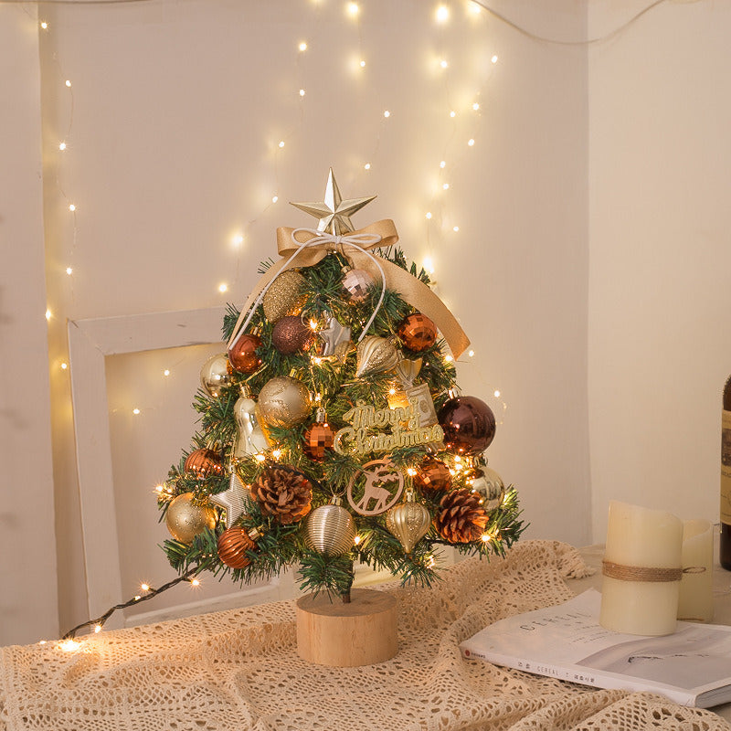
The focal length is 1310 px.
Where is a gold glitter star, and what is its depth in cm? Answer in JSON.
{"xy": [333, 209], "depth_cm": 127.9}
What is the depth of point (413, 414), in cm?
121.8
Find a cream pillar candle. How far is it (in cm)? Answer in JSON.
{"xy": [640, 570], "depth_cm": 123.6}
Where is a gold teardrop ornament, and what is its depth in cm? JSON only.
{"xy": [408, 522], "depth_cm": 118.3}
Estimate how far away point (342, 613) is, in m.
1.239
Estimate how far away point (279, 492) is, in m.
1.176
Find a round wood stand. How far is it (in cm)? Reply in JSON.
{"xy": [347, 629], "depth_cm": 122.8}
